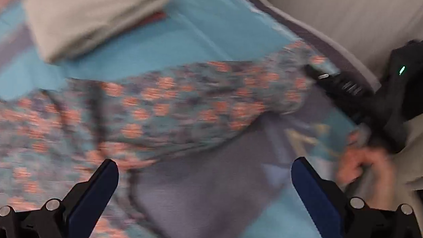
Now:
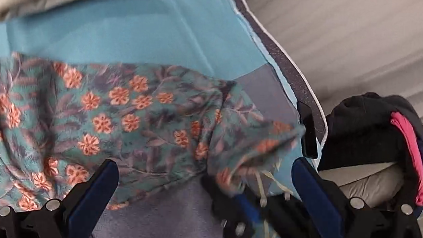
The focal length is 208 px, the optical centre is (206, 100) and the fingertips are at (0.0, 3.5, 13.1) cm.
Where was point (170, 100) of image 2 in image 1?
[193, 88]
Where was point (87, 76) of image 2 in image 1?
[125, 86]
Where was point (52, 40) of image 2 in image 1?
[97, 69]
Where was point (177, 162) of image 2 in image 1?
[206, 134]
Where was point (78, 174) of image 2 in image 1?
[123, 150]
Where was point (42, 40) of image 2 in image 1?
[90, 71]
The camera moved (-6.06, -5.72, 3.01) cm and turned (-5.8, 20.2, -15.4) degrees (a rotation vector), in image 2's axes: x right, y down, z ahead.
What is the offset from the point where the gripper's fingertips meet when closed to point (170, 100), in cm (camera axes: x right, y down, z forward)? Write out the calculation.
Match in image 1: (193, 88)
Lens distortion: small
With the camera's turn undone = (193, 88) rotated by (5.8, -20.2, 15.4) degrees = (122, 51)
Disparity in y = 51 − 100 = -49 px
Pixels from centre = 51 − 100 = -49 px
Depth = (focal length × move down − pixels from centre × move ahead) / disparity = (208 × (-5.72) − (-49) × 3.01) / (-49) = (-1189.76 − (-147.49)) / (-49) = -1042.27 / (-49) = 21.3 cm
Right of the camera = (x − centre x) × depth / focal length = (170 − 206) × 21.3 / 208 = -3.7 cm
Down from the camera = (y − centre y) × depth / focal length = (100 − 100) × 21.3 / 208 = 0.0 cm
Offset = (right, down, depth) − fingertips = (-3.7, 0.0, 21.3) − (0.0, 3.5, 13.1) = (-3.7, -3.5, 8.2) cm
If I closed now, would that point be between the fingertips? no
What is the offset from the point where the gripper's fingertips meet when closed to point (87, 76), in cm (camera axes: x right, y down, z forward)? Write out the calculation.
Match in image 1: (125, 86)
Lens distortion: large, but it mostly cancels out here
With the camera's turn undone = (125, 86) rotated by (5.8, -20.2, 15.4) degrees = (33, 20)
Disparity in y = 20 − 76 = -56 px
Pixels from centre = 20 − 100 = -80 px
Depth = (focal length × move down − pixels from centre × move ahead) / disparity = (208 × (-5.72) − (-80) × 3.01) / (-56) = (-1189.76 − (-240.8)) / (-56) = -948.96 / (-56) = 16.9 cm
Right of the camera ≈ -11.1 cm
Down from the camera ≈ -2.2 cm
Offset = (right, down, depth) − fingertips = (-11.1, -2.2, 16.9) − (0.0, 3.5, 13.1) = (-11.1, -5.7, 3.8) cm
If I closed now, would that point be between the fingertips? no
